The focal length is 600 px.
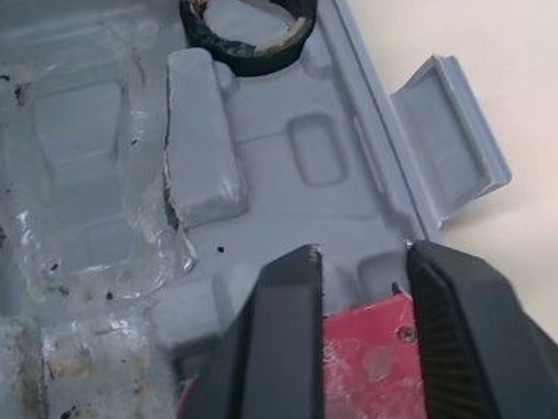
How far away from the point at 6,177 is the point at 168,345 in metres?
0.073

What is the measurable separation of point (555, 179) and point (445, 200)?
0.049 meters

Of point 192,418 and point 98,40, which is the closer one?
point 192,418

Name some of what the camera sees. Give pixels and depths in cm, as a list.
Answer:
- black tape roll (247, 11): 19.9 cm

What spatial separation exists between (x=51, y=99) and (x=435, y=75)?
117 mm

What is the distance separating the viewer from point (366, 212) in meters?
0.162

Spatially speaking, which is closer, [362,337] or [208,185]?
[362,337]

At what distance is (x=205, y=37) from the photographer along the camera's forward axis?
0.610 feet

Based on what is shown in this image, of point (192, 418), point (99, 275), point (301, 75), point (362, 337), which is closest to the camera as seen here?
point (192, 418)

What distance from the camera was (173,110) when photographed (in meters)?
0.172

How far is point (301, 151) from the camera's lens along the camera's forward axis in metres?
0.173

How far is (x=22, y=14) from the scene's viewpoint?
20.1cm

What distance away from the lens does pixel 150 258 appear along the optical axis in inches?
6.38

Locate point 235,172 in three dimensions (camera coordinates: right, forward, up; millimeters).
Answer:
(-12, 164, 10)

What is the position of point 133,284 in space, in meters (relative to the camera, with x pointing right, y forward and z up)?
(-0.038, 0.159, -0.020)

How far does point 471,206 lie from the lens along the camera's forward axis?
0.569 ft

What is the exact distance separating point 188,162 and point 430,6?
0.108 metres

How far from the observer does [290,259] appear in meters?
0.090
